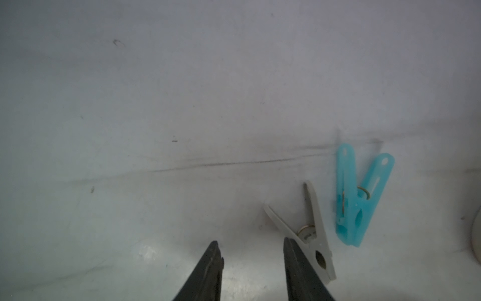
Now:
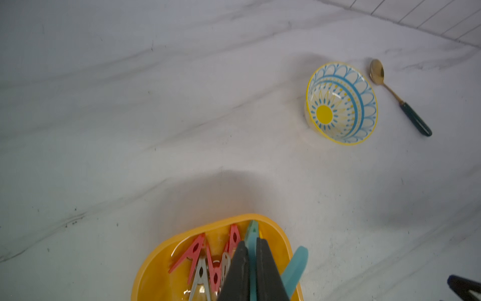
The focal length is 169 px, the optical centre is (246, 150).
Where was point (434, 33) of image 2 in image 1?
out of view
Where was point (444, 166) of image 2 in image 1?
out of view
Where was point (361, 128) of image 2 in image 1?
out of view
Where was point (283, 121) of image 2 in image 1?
[414, 198]
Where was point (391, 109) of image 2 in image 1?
out of view
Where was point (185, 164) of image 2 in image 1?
[157, 230]
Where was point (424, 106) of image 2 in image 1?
out of view
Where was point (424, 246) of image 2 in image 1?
out of view
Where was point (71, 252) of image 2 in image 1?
out of view
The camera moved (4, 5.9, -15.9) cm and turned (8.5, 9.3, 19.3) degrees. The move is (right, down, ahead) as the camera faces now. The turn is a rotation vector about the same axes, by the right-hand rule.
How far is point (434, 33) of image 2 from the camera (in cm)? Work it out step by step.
In image 1: out of view, so can't triangulate
Estimated depth ≈ 40.5 cm
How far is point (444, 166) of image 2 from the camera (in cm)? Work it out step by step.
In image 1: out of view, so can't triangulate
Estimated depth ≈ 35.6 cm
